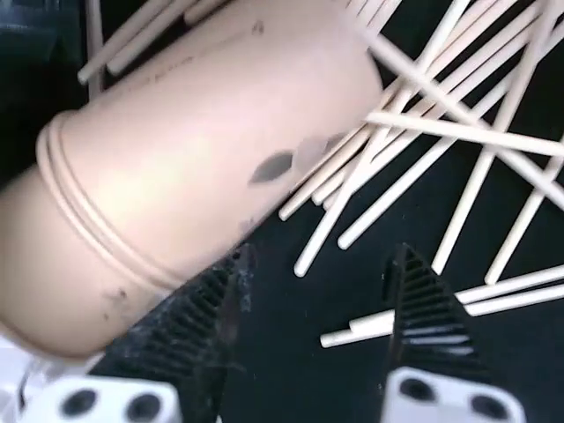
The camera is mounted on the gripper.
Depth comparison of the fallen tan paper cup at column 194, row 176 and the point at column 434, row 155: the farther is the point at column 434, row 155.
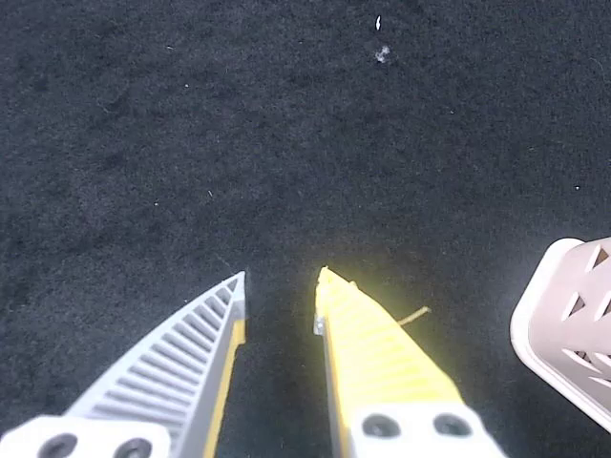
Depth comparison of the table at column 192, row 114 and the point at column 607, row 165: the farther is the point at column 607, row 165.
